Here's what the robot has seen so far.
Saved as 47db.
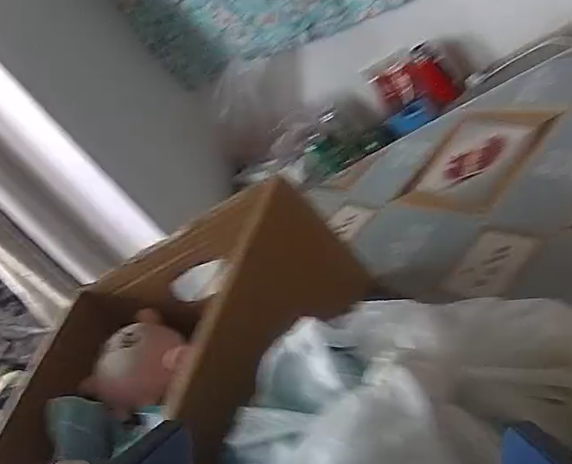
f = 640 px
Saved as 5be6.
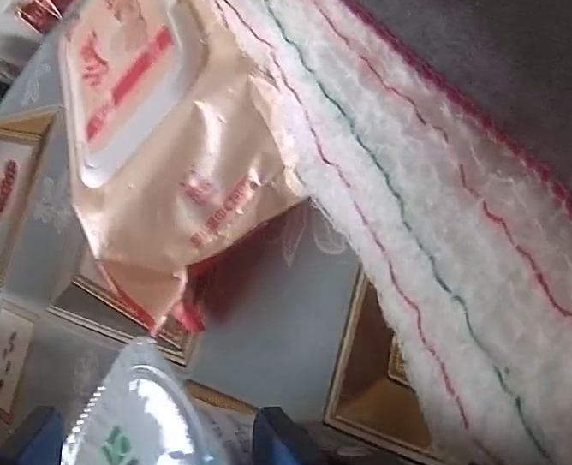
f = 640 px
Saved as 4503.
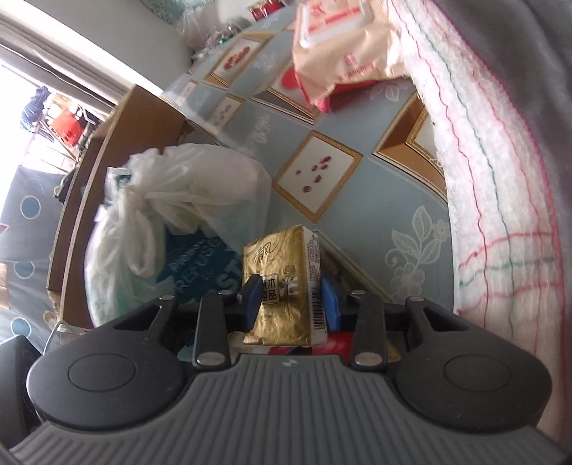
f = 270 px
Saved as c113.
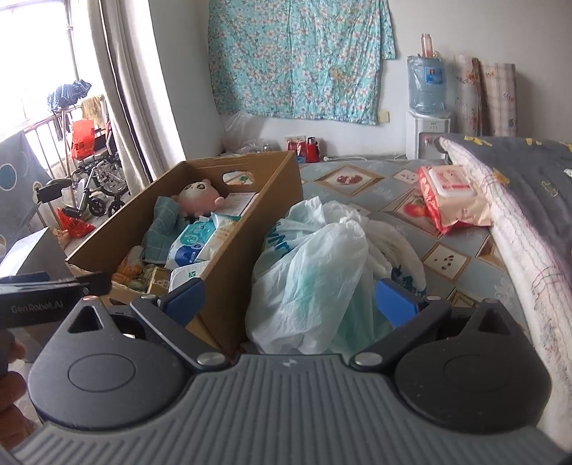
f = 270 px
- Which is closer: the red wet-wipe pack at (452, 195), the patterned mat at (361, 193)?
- the red wet-wipe pack
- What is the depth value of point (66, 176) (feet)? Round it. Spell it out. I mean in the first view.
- six feet
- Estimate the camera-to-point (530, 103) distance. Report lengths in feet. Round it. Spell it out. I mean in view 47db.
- two feet
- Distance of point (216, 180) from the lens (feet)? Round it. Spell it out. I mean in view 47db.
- seven feet
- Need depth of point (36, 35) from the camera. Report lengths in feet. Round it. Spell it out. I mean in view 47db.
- six feet
